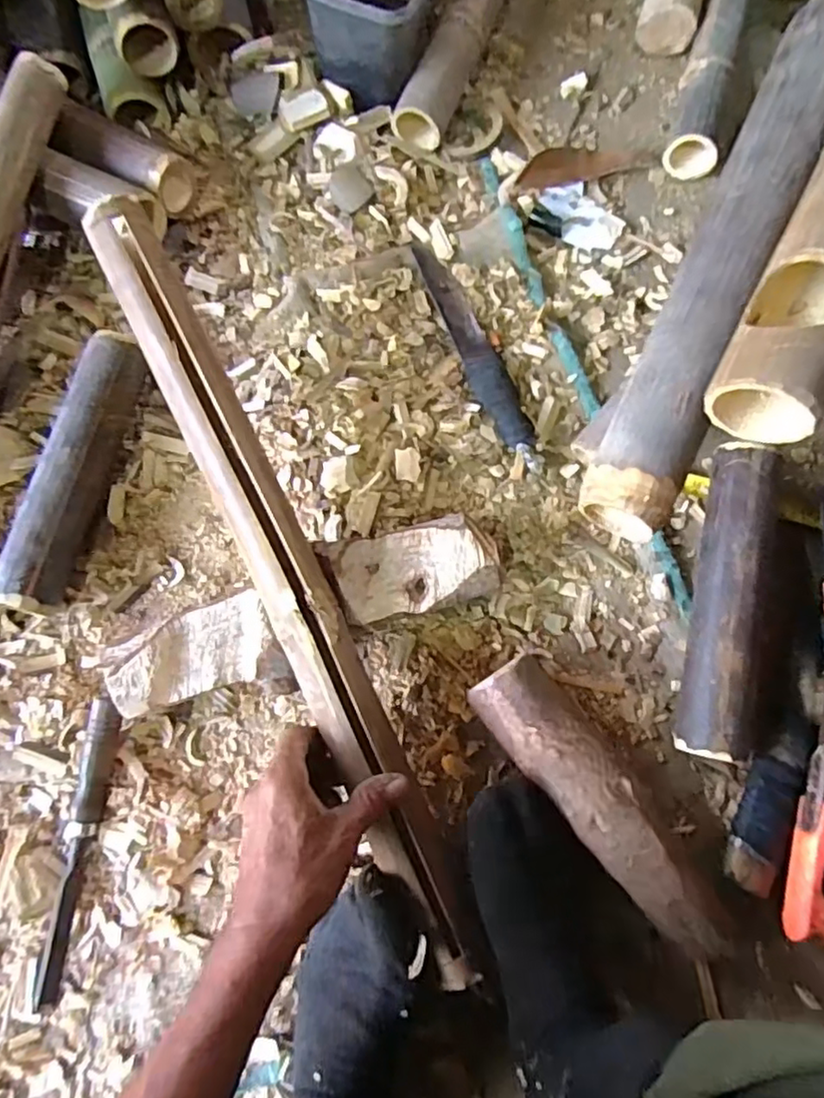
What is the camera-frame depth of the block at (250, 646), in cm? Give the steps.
Edges: (116, 709), (483, 533)
Real size across the view ≈ 34.7 cm
Size in the image = √((483 − 116)² + (709 − 533)²) = 407 px
Focal length ≈ 640 px
Depth = focal length × real size / size in the image = 640 × 34.7 / 407 = 54.6 cm
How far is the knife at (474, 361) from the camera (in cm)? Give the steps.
Edges: (419, 243), (527, 456)
Real size across the view ≈ 23.2 cm
Size in the image = √((527 − 419)² + (456 − 243)²) = 239 px
Depth = focal length × real size / size in the image = 640 × 23.2 / 239 = 62.1 cm
